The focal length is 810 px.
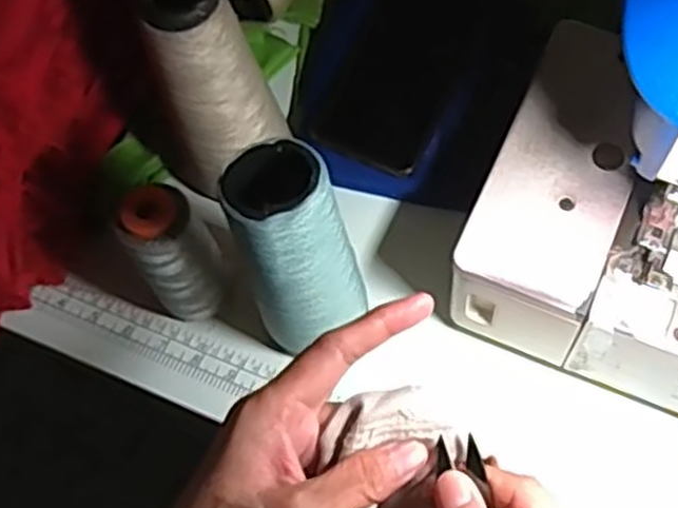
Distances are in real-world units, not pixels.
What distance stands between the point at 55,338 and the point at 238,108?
195 mm

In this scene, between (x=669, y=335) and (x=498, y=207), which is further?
(x=498, y=207)

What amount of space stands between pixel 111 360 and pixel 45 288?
0.227ft

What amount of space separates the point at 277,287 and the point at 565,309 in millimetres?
150

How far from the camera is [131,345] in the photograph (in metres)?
0.544

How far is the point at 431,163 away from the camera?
54.7cm

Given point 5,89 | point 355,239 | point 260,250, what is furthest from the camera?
point 355,239

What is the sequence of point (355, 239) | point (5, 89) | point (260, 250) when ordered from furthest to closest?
point (355, 239)
point (5, 89)
point (260, 250)

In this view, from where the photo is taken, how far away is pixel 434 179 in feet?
1.798

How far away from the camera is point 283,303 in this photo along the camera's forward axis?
443 mm

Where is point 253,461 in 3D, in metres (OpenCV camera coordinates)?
(-0.030, 0.077, 0.308)

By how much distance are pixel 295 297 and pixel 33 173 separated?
179 millimetres

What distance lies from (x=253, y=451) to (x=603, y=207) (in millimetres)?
240

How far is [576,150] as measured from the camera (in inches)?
17.75

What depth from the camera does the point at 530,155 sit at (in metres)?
0.452

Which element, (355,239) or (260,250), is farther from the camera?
(355,239)

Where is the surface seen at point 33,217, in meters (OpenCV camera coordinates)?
(-0.179, -0.022, 0.507)

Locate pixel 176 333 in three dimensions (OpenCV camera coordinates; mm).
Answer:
(-102, 51, 540)

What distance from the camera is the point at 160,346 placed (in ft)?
1.773

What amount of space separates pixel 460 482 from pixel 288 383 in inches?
3.03

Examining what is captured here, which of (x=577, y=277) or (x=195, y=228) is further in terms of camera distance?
(x=195, y=228)

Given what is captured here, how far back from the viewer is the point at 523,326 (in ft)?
1.542

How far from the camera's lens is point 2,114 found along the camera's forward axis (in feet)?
1.467
